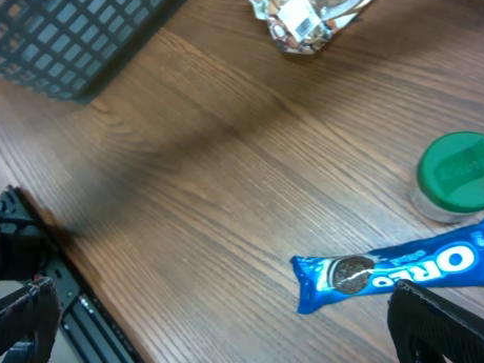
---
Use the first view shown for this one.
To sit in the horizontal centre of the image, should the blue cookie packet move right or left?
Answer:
left
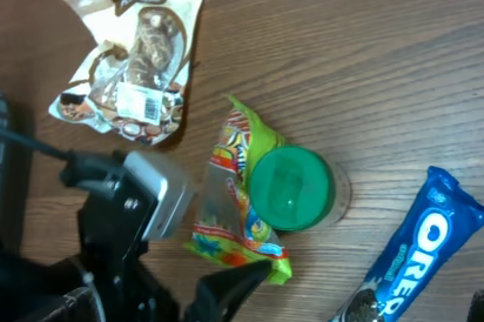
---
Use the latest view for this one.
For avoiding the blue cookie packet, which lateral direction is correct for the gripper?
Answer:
left
